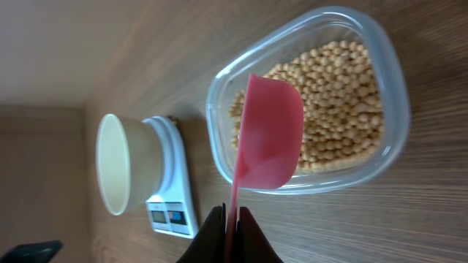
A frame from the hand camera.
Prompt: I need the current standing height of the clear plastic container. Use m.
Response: 0.073 m

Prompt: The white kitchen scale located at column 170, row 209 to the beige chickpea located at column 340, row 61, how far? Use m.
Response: 0.359 m

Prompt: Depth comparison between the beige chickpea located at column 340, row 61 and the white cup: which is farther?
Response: the white cup

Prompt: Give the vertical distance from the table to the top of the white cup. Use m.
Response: 0.103 m

